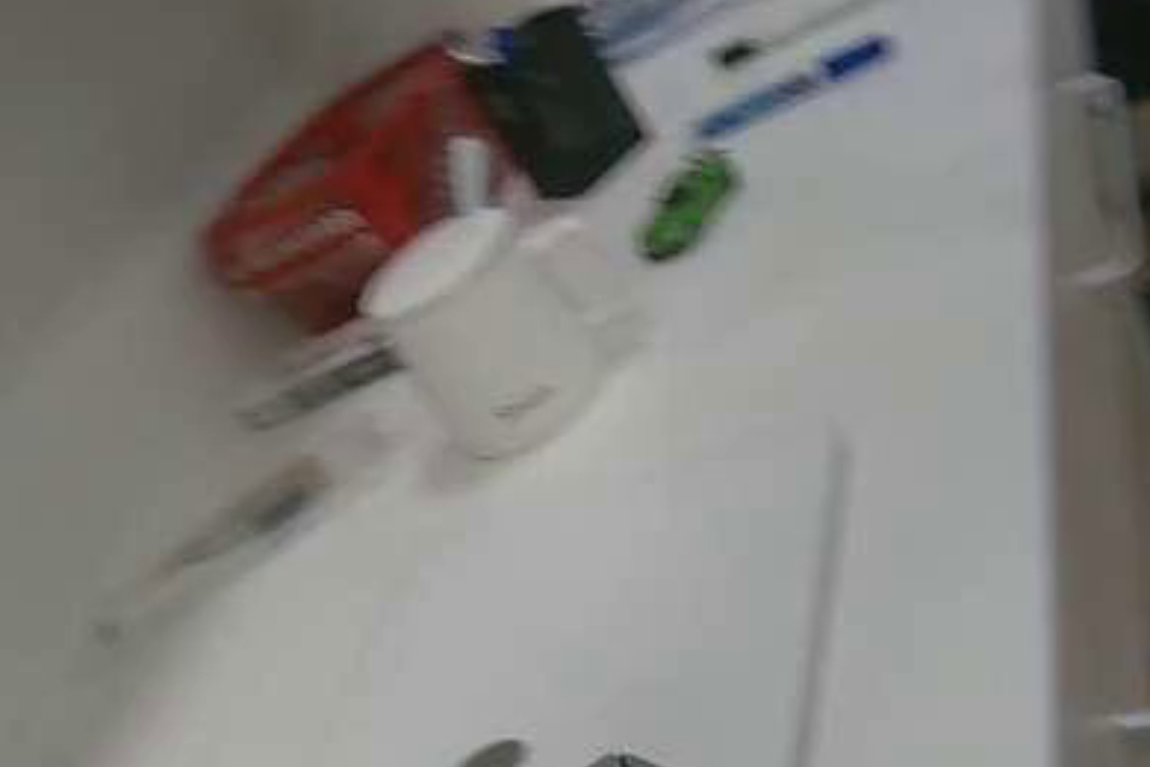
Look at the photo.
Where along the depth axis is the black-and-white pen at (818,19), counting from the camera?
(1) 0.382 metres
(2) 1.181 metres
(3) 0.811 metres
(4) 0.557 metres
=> 3
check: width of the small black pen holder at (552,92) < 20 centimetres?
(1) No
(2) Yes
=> 2
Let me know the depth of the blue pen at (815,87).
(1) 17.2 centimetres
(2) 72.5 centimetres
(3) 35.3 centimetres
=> 2
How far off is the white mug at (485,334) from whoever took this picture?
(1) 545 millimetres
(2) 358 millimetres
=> 1
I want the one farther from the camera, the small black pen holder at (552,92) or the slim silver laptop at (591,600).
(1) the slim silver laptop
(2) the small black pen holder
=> 2
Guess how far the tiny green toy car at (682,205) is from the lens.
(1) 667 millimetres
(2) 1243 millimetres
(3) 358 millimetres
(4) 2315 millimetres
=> 1
